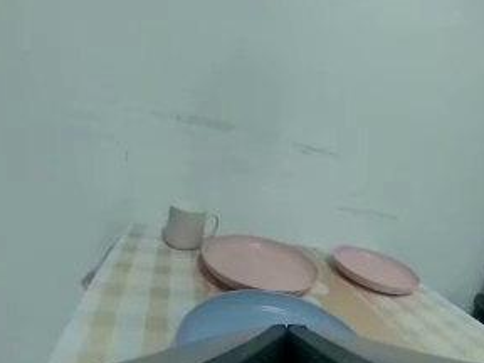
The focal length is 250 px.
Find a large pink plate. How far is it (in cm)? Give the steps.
Position in the image: (239, 261)
Edges: (200, 257), (317, 270)
Apparent size = √((317 - 200)² + (270 - 257)²) = 118 px
True size ≈ 26.7 cm
Depth = focal length · true size / apparent size = 250 · 26.7 / 118 = 56.6 cm
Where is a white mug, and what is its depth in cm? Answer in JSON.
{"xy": [184, 234], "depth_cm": 52.4}
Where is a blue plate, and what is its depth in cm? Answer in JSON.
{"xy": [232, 311], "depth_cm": 35.1}
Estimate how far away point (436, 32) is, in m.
0.746
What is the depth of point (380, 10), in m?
0.658
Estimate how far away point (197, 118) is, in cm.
58.2
